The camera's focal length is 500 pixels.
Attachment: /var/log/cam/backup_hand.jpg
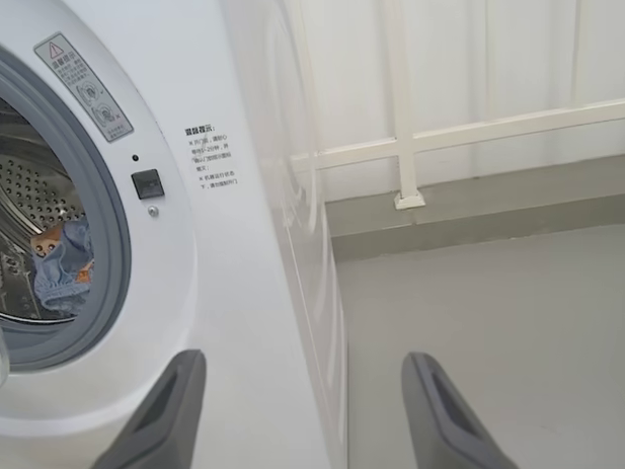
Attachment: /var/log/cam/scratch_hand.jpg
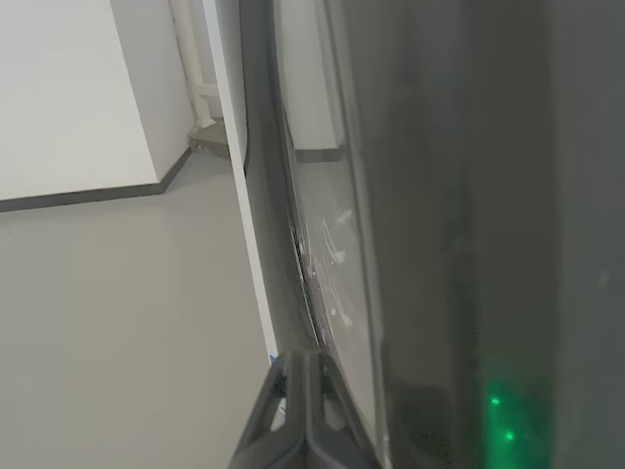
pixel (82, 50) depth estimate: 148.4 cm
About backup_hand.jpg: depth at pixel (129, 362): 46.1 cm
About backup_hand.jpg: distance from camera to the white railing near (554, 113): 106.8 cm
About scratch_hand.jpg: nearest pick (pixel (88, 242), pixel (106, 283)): pixel (106, 283)
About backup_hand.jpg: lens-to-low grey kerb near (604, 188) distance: 106.8 cm
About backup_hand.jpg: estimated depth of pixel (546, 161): 120.3 cm
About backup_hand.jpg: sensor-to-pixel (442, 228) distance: 108.2 cm
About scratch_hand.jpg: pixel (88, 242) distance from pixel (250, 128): 107.4 cm
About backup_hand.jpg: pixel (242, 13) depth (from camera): 36.4 cm
